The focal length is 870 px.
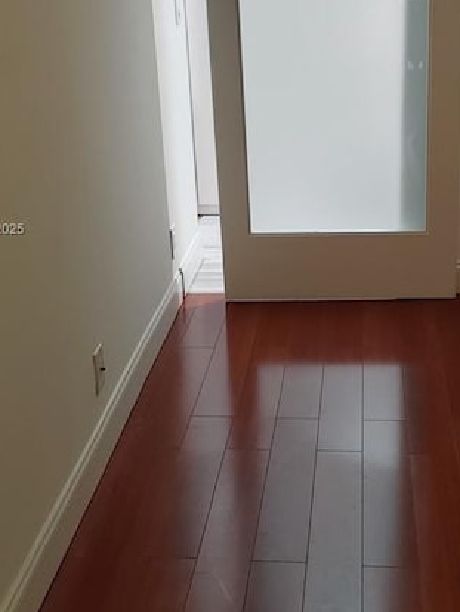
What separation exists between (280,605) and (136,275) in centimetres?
128

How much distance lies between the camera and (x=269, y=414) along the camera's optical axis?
9.06 ft

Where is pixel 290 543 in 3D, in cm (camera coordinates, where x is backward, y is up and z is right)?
(-220, -58, 15)

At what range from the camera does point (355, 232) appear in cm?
345

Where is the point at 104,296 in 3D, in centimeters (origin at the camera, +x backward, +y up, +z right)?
(-257, 3, -36)

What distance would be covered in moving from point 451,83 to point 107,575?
209 cm

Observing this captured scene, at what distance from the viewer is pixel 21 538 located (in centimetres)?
200

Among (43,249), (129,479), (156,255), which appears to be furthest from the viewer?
(156,255)

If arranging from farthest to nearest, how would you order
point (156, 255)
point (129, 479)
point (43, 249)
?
1. point (156, 255)
2. point (129, 479)
3. point (43, 249)

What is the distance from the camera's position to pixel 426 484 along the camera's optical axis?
2366mm

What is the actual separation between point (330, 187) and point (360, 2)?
28.4 inches

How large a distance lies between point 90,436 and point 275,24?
66.7 inches

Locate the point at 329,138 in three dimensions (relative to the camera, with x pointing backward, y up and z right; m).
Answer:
(-3.37, 0.66, 0.39)

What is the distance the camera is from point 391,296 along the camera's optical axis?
351cm

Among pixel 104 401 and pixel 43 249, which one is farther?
pixel 104 401

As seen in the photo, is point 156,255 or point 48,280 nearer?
point 48,280

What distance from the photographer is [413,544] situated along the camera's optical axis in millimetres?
2155

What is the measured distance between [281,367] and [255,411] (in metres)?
0.31

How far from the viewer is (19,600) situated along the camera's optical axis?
1.96m

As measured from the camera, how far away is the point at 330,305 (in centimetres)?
351

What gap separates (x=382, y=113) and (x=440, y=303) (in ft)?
2.62

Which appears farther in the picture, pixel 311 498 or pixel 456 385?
pixel 456 385

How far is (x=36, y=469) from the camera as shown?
208 cm
